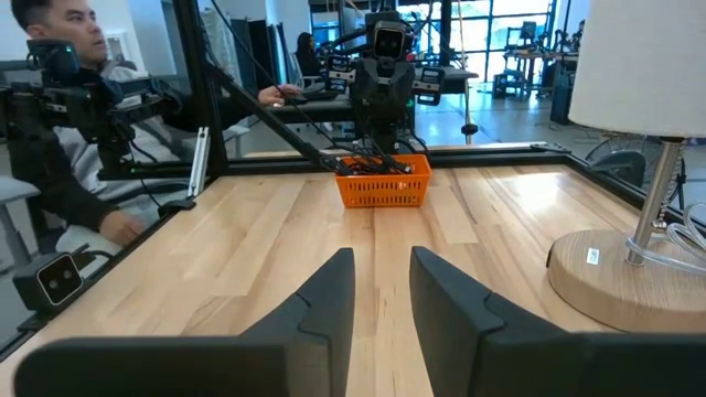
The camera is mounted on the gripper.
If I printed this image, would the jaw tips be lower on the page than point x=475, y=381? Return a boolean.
false
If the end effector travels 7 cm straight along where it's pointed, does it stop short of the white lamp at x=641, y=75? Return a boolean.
true
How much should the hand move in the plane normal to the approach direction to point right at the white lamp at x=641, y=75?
right by 19.2 cm / up by 5.1 cm
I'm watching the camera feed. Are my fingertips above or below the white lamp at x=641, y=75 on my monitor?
below
